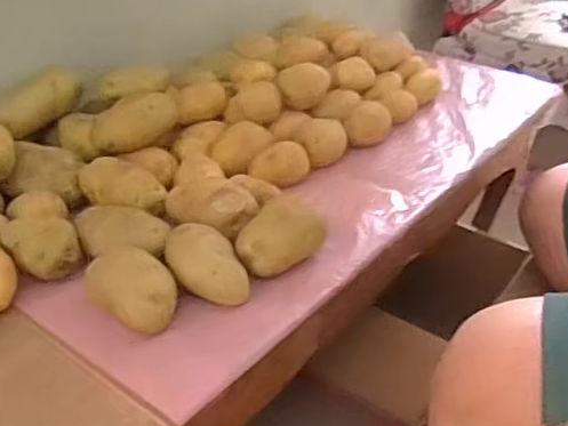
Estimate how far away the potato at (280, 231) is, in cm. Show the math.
Endpoints: (312, 206), (247, 271)
Physical size ≈ 8.8 cm
Size in the image = √((312 − 247)² + (271 − 206)²) = 92 px
Focal length ≈ 640 px
Distance = focal length × physical size / size in the image = 640 × 8.8 / 92 = 61.2 cm
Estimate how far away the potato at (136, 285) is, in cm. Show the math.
Endpoints: (91, 261), (172, 321)
Physical size ≈ 8.9 cm
Size in the image = √((172 − 91)² + (321 − 261)²) = 101 px
Distance = focal length × physical size / size in the image = 640 × 8.9 / 101 = 56.4 cm
